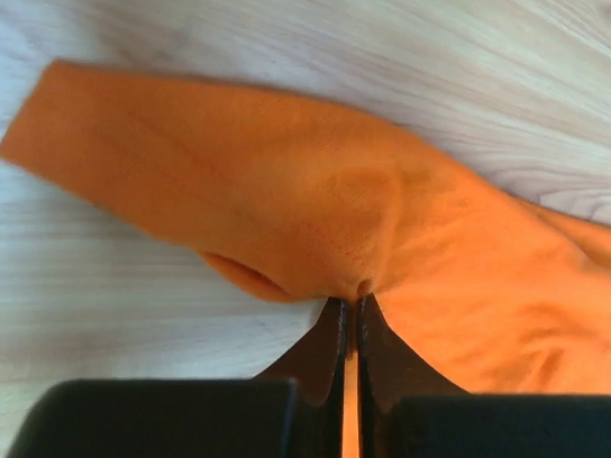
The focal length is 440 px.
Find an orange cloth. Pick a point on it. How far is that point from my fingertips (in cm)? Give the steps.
Where the fingertips would meet: at (352, 304), depth ≈ 14.9 cm
Orange cloth: at (304, 197), depth ≈ 12.2 cm
Forward = object depth − fingertip depth = 12.2 − 14.9 = -2.7 cm
Right of the fingertips ≈ -1.3 cm
Down from the fingertips ≈ -3.4 cm
Distance = √(forward² + right² + down²) = √((-2.7)² + (-1.3)² + (-3.4)²) = 4.5 cm
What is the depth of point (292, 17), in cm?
10.4
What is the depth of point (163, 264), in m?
0.118
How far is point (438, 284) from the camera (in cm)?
16.3
